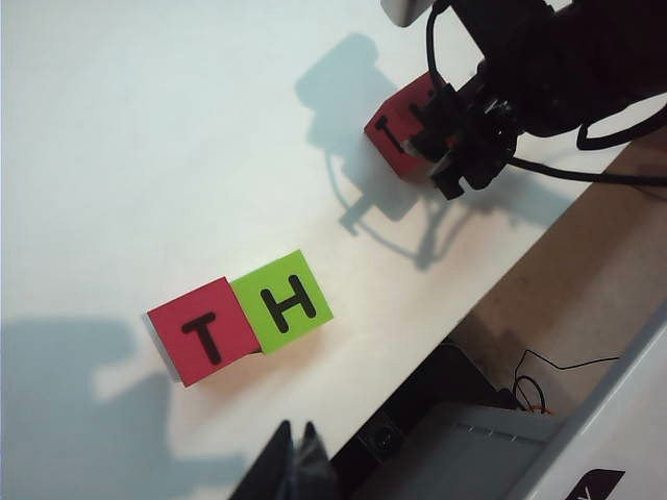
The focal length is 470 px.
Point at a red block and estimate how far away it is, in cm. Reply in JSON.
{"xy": [202, 327], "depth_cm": 29.1}
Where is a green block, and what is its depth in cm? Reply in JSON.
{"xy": [281, 299], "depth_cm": 30.4}
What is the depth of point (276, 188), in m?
0.368
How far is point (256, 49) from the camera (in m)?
0.384
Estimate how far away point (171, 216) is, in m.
0.347
